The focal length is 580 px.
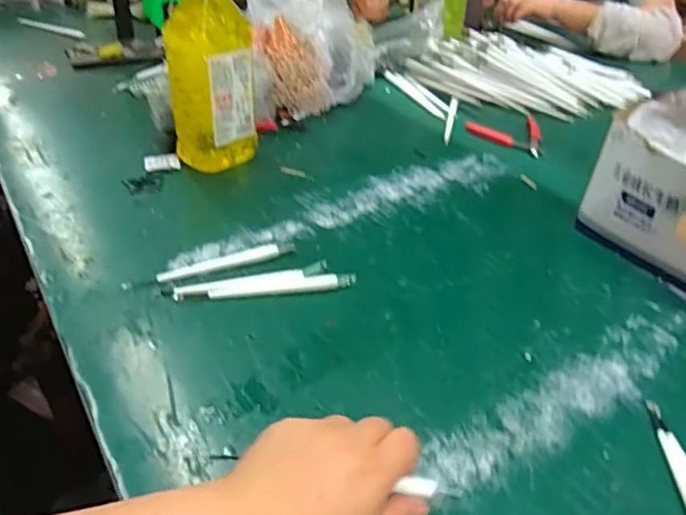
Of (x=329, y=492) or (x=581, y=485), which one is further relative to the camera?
(x=581, y=485)

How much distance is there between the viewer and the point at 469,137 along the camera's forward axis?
2.617 feet

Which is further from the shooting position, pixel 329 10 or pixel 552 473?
pixel 329 10

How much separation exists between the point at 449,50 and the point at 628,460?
754mm

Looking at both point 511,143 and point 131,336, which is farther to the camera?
point 511,143

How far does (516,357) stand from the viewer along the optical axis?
0.464m

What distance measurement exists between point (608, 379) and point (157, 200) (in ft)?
1.562

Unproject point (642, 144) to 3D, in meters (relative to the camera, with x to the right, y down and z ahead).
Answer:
(0.265, -0.100, 0.511)

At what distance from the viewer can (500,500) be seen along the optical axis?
1.186 feet

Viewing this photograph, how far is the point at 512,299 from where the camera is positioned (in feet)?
1.714

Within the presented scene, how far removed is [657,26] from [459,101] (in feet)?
1.595

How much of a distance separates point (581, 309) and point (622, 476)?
17.1 cm

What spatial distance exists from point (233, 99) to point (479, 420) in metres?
0.440

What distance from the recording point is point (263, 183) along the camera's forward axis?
681 mm

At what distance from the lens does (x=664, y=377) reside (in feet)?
1.478

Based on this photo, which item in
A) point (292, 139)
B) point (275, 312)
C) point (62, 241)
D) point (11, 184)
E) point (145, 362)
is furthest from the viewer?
point (292, 139)

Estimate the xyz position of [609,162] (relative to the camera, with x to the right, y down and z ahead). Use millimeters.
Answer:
(254, -91, 551)

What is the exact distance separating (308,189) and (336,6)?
0.451m

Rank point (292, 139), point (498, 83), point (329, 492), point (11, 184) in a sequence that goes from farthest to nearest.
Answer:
point (498, 83)
point (292, 139)
point (11, 184)
point (329, 492)

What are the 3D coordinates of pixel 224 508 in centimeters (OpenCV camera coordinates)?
(-5.8, 12.2, 28.2)

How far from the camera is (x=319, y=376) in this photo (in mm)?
437

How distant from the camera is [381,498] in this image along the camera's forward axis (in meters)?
0.308

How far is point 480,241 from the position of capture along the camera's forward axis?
592 mm
